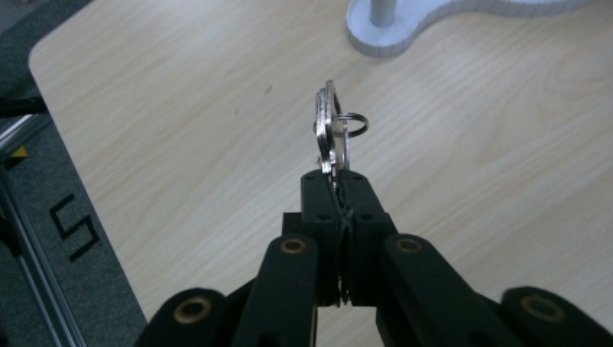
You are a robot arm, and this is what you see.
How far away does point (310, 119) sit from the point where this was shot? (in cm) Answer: about 26.5 centimetres
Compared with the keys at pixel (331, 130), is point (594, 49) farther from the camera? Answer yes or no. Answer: yes
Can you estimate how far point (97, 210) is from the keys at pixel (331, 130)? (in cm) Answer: about 26.0 centimetres
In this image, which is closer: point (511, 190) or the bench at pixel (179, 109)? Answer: point (511, 190)
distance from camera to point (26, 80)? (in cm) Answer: about 114.9 centimetres
